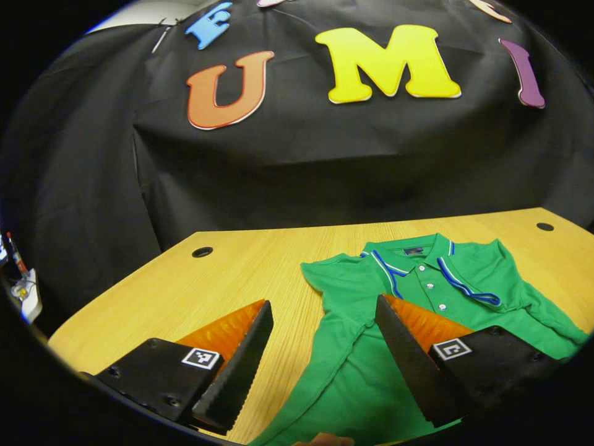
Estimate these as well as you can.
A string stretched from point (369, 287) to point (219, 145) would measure 52.1 cm.
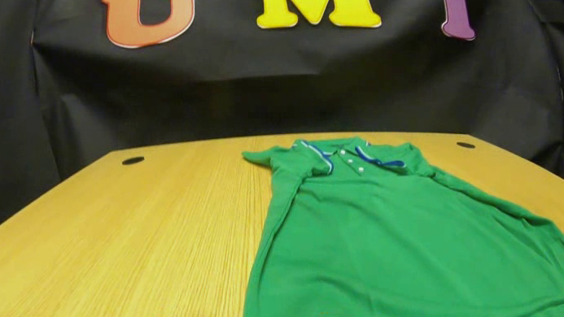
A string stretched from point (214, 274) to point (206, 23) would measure 71.3 cm.
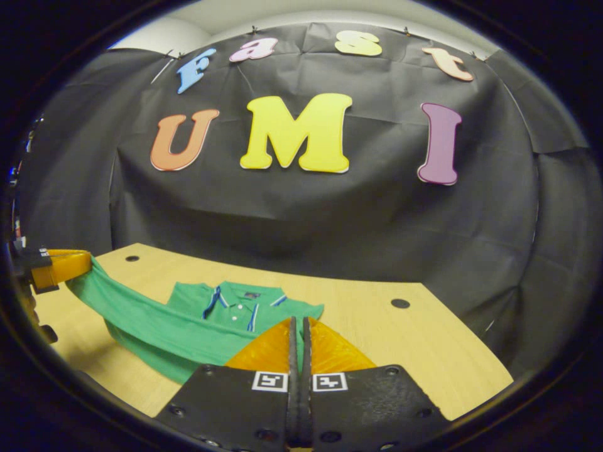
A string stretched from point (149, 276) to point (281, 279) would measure 40.8 cm.
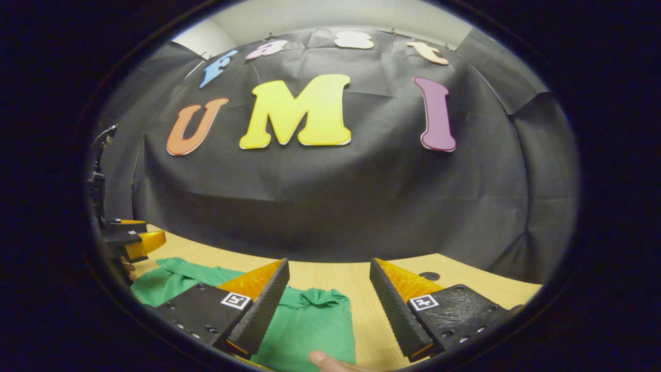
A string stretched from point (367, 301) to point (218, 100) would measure 88.8 cm.
